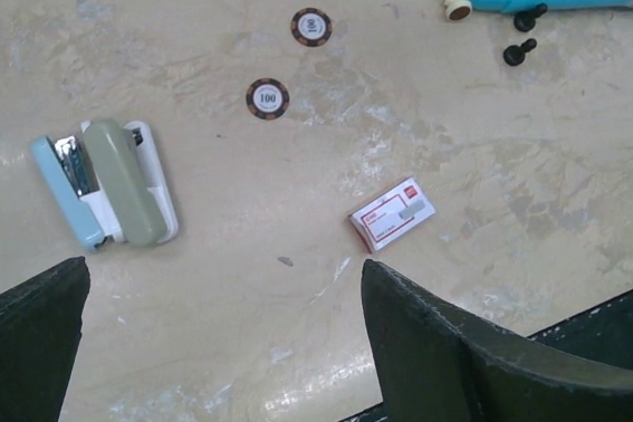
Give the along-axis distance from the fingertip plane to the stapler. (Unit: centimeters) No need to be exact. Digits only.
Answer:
18
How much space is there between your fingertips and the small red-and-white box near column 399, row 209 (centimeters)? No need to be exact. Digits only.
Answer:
31
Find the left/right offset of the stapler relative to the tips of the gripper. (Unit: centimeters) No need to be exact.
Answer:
left 11
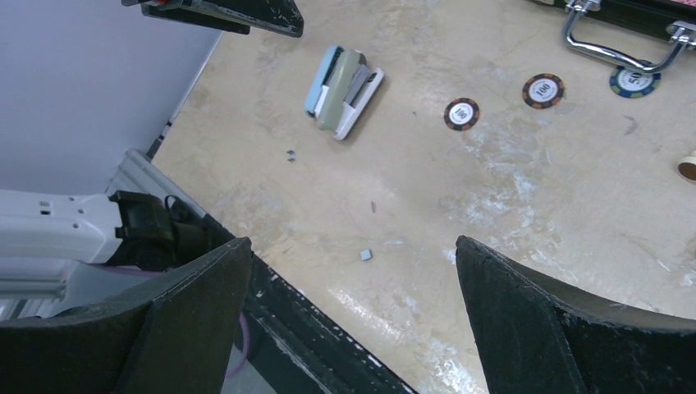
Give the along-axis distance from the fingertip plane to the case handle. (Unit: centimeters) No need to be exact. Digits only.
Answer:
23
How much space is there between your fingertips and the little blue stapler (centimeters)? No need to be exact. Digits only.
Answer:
34
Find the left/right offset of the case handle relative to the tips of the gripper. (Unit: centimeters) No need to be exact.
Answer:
right 28
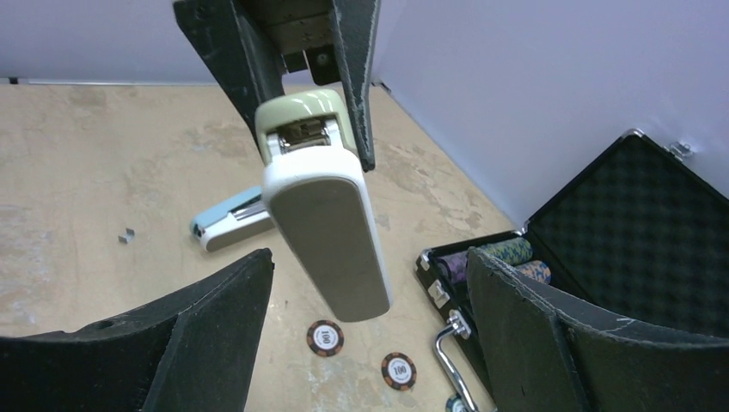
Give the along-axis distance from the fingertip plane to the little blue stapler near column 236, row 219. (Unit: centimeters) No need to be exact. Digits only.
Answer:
20
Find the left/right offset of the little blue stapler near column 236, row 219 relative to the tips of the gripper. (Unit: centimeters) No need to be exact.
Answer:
left 15
